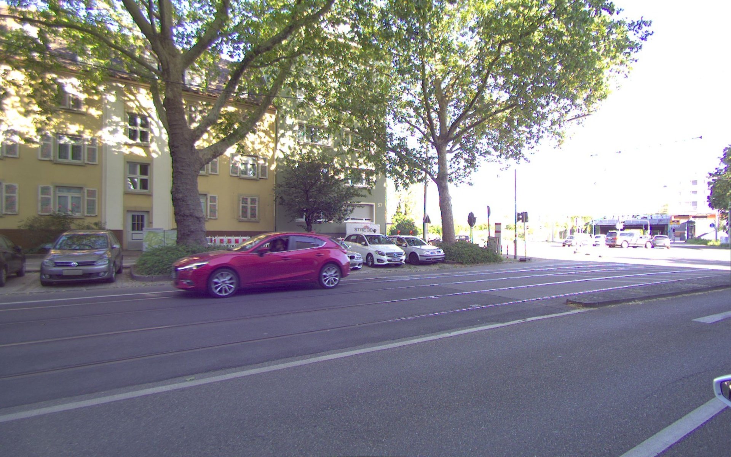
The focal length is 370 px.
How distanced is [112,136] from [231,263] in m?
19.6

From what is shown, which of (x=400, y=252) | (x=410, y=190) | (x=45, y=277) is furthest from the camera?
(x=410, y=190)

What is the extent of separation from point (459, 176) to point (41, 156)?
25188mm

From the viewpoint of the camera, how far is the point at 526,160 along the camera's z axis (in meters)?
23.2

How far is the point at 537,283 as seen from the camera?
10.6 m

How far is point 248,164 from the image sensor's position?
90.2 feet

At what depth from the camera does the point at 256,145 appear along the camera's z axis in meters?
27.4

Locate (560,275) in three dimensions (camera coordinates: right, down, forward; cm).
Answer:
(647, 143, 1261)

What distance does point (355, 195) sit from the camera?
31319 mm

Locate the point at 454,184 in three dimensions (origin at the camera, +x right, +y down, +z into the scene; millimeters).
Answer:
(6100, -3176, 26626)

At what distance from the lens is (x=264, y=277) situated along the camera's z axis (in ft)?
29.4

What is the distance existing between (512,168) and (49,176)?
27.4 meters

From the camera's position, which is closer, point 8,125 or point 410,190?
point 8,125

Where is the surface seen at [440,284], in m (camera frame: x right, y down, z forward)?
(1.99, 1.41, 10.34)

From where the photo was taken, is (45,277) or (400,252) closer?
(45,277)

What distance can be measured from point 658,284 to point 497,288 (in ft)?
13.6

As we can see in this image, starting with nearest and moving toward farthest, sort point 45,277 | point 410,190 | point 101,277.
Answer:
point 45,277 < point 101,277 < point 410,190

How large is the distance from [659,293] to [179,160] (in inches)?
605

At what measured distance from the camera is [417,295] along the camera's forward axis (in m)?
8.49

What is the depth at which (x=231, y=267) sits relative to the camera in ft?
27.8

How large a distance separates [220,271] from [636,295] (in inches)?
370

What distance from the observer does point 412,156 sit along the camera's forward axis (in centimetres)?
1943

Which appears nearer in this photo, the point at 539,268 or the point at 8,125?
the point at 539,268
